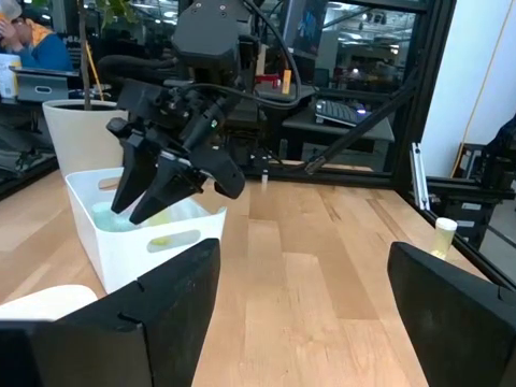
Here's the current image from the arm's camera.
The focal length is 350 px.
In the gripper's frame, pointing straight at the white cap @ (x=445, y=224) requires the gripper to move down.
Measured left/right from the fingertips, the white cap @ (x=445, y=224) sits 223 millimetres to the right.
